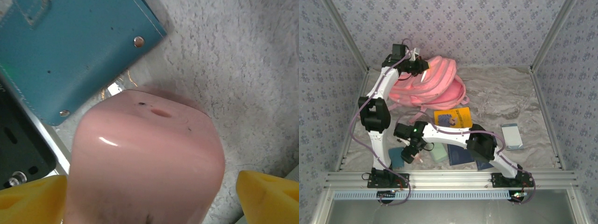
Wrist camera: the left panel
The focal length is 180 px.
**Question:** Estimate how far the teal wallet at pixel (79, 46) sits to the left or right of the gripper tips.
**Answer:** 4.4 centimetres to the left

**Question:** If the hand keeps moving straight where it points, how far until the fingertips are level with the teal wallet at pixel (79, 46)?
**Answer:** 4.9 centimetres

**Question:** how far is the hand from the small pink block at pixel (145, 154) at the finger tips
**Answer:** 4.3 centimetres

